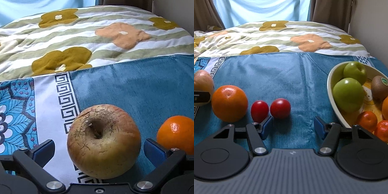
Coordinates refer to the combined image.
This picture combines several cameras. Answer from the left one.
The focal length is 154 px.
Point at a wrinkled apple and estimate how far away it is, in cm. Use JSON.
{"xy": [103, 141], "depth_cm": 12.7}
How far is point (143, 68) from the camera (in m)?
0.281
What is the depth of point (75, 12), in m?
0.916
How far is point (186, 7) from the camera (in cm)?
87.7
